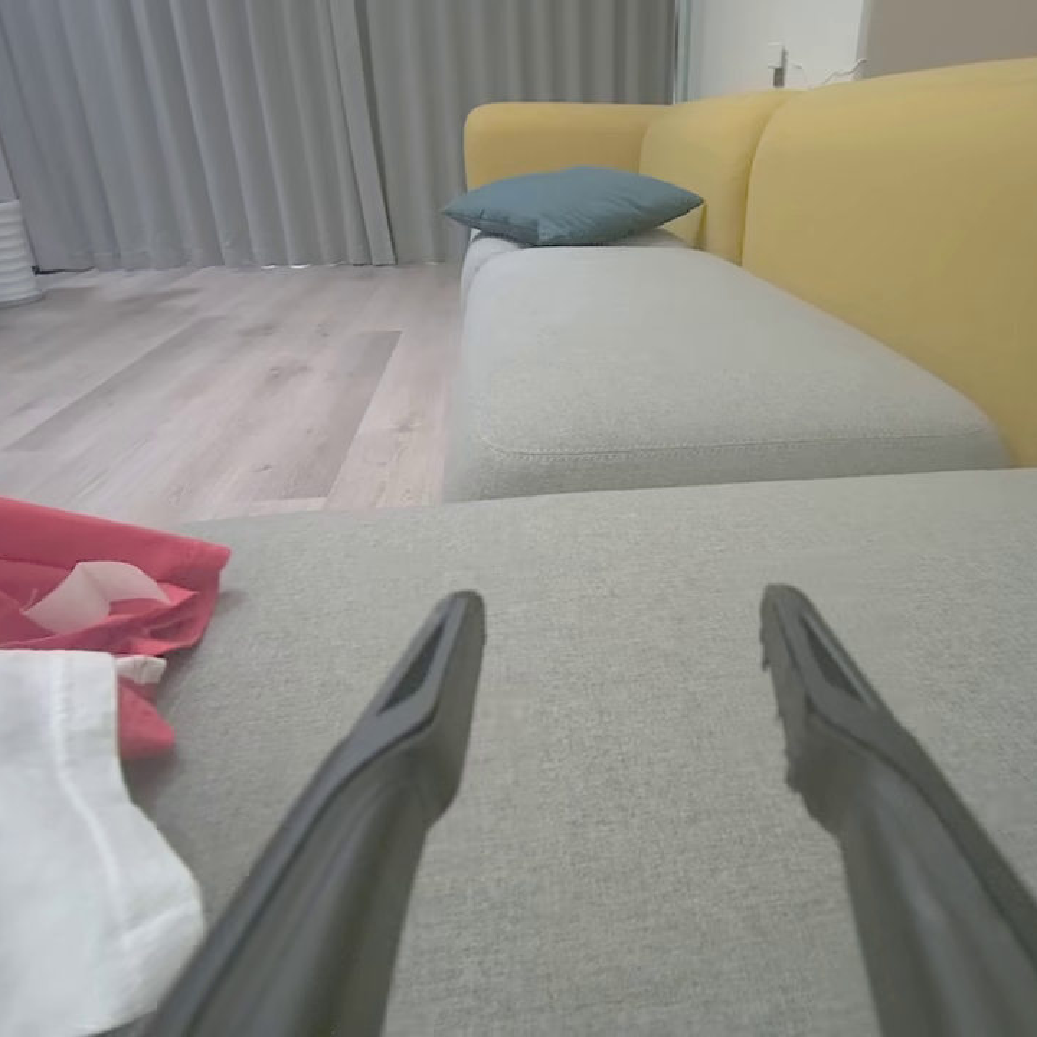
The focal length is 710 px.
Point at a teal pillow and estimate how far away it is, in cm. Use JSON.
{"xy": [589, 203], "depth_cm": 161.1}
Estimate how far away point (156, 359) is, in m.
2.009
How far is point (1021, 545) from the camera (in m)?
0.388
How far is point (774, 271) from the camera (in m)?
1.396
